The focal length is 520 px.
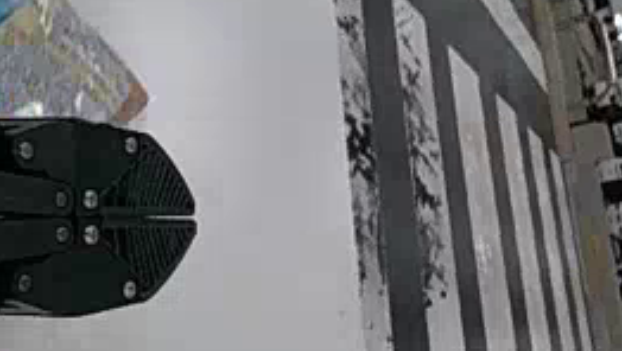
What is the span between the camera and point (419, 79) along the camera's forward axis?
9.002 feet

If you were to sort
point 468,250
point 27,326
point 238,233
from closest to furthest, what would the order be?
point 27,326, point 238,233, point 468,250

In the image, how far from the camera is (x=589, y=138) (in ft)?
19.46

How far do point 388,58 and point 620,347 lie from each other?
5209mm

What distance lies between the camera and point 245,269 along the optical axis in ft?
1.17

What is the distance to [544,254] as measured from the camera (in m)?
4.23

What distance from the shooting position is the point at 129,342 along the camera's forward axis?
276 mm

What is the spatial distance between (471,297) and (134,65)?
2.65 m

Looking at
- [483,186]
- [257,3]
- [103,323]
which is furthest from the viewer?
[483,186]

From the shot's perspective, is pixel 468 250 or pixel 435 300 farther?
pixel 468 250

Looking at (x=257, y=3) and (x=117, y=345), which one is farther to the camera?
(x=257, y=3)

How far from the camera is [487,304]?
286.6cm

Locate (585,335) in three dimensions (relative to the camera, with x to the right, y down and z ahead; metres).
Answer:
(2.859, 1.670, 5.037)

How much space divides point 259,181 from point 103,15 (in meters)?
0.15

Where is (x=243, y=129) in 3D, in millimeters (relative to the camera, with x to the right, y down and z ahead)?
(-49, -33, 389)

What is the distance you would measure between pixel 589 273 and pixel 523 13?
313.5 cm

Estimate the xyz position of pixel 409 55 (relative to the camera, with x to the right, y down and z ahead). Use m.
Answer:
(0.514, -0.618, 2.689)

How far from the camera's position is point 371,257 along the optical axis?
195.1 cm

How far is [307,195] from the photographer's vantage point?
17.00 inches

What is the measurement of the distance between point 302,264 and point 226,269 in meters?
0.08

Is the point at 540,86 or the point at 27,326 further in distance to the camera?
the point at 540,86

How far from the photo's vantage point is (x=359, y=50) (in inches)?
88.25

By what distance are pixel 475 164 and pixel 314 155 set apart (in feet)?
9.73
